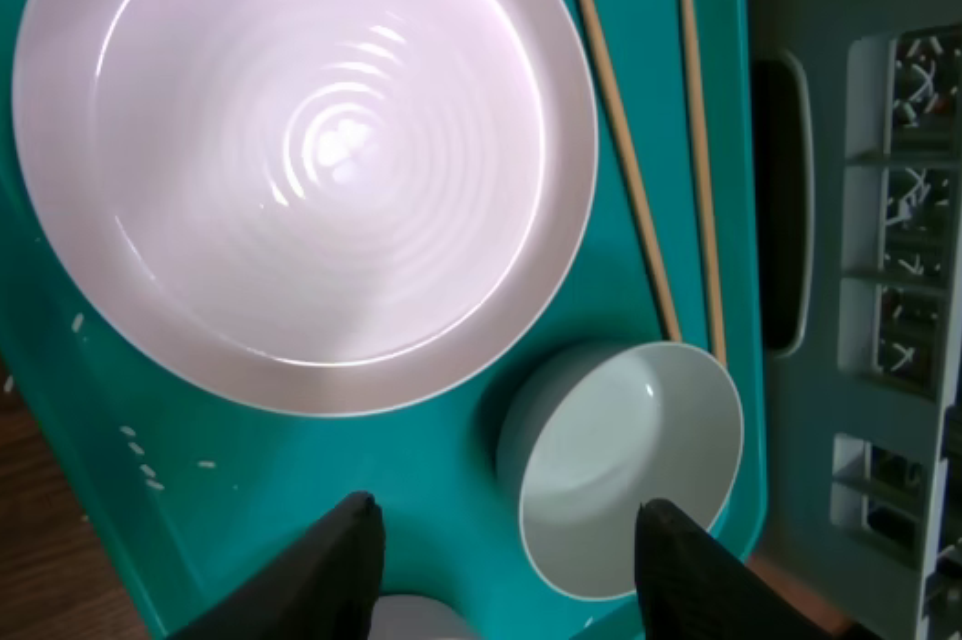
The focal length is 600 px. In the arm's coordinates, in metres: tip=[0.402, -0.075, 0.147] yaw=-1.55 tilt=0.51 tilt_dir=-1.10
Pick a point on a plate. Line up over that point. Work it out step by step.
Plate: pixel (300, 165)
Spot straight below the gripper: (333, 316)
Gap right in the picture ≈ -0.008 m
Gap up in the picture ≈ 0.056 m
Picture right, in the arm's axes = (cos(yaw), sin(yaw)) = (cos(-1.55), sin(-1.55)) = (0.021, -1.000)
Picture up, in the arm's axes = (-sin(yaw), cos(yaw)) = (1.000, 0.021)
Move = gap right × picture right + gap up × picture up = -0.008 × (0.021, -1.000) + 0.056 × (1.000, 0.021) = (0.056, 0.009) m
New position = tip + move = (0.402, -0.075) + (0.056, 0.009) = (0.458, -0.066) m
Distance to move = √(0.056² + 0.009²) = 0.057 m
Lined up to begin with (within 0.02 m)? 0.057 ≥ 0.02, so no
